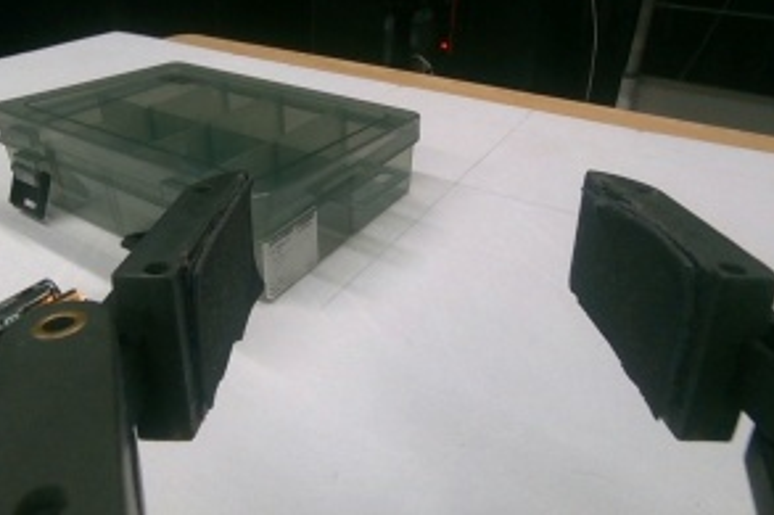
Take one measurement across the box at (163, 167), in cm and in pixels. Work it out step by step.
Actual size ≈ 20.5 cm
Endpoints: (1, 133), (378, 212)
Apparent size = √((378 − 1)² + (212 − 133)²) = 385 px
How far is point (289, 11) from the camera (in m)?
1.596
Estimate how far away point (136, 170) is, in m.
0.253
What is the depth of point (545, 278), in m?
0.261
